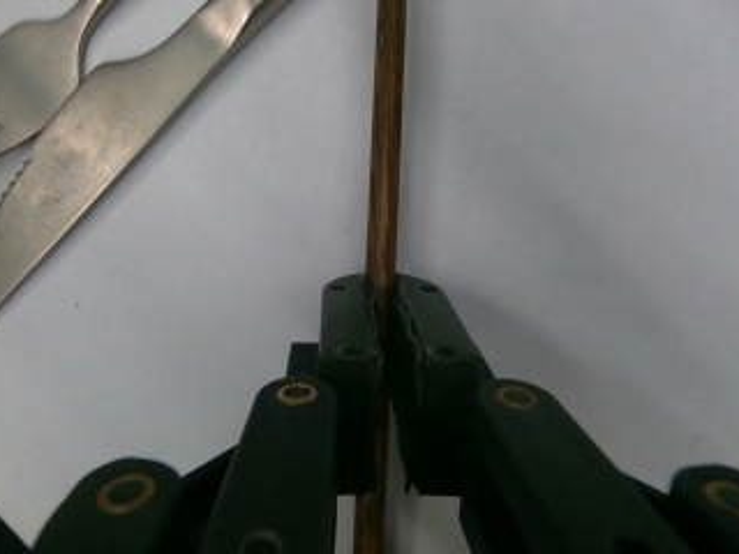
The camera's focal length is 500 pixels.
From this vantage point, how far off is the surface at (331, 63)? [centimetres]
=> 11.1
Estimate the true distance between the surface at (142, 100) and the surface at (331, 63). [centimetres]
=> 4.3
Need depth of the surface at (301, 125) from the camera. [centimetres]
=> 11.1
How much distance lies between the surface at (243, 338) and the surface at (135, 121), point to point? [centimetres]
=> 5.5
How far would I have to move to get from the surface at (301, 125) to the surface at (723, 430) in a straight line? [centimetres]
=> 11.4
